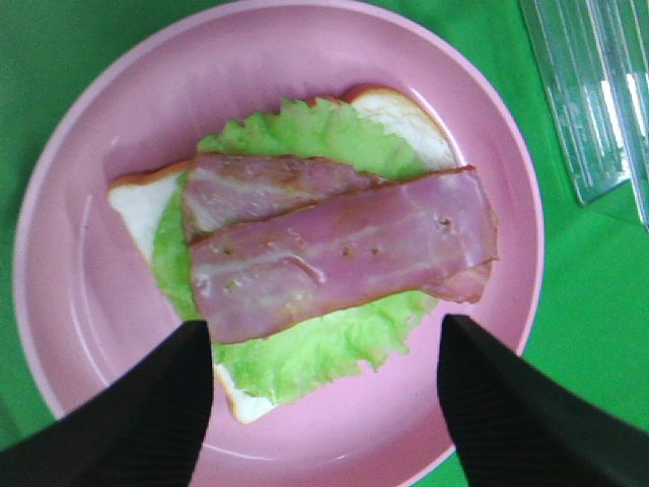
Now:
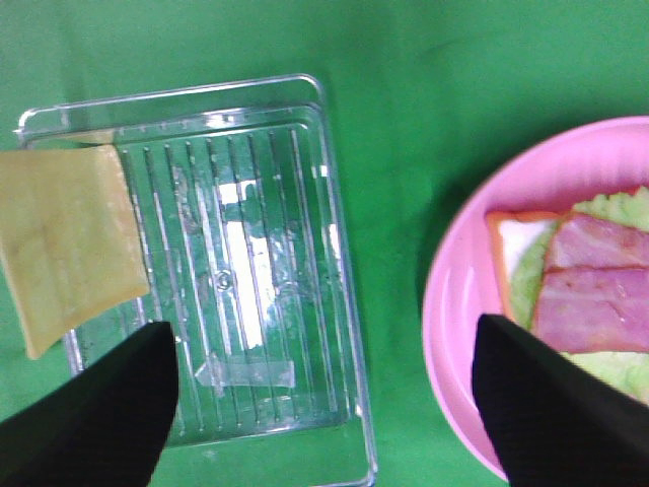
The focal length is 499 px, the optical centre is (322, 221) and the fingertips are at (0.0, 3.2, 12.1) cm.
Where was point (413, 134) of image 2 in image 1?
out of view
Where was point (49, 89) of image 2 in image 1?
out of view
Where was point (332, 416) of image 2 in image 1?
out of view
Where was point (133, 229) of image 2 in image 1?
out of view
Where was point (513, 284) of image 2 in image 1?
[157, 272]
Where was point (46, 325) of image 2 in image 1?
out of view
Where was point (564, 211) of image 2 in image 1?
[194, 155]
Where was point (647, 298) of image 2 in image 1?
[334, 241]
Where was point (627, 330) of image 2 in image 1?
[322, 285]
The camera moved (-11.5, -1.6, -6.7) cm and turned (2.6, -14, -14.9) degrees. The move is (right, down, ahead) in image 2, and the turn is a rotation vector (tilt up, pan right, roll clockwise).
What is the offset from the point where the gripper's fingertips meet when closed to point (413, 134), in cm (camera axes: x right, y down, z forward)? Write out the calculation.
Match in image 1: out of view, so can't triangulate
Depth by eye ≈ 26.7 cm
Right of the camera = (x − centre x) × depth ÷ focal length = (413 − 322) × 26.7 ÷ 499 = 4.9 cm
Down from the camera = (y − centre y) × depth ÷ focal length = (134 − 221) × 26.7 ÷ 499 = -4.7 cm
Offset = (right, down, depth) − fingertips = (4.9, -4.7, 26.7) − (0.0, 3.2, 12.1) = (4.9, -7.9, 14.6) cm
Between the fingers? no
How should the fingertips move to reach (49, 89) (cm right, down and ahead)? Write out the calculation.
Match in image 1: out of view, so can't triangulate
Depth by eye ≈ 25.7 cm
Right of the camera ≈ -13.9 cm
Down from the camera ≈ -6.7 cm
Offset = (right, down, depth) − fingertips = (-13.9, -6.7, 25.7) − (0.0, 3.2, 12.1) = (-13.9, -9.9, 13.6) cm
Between the fingers? no
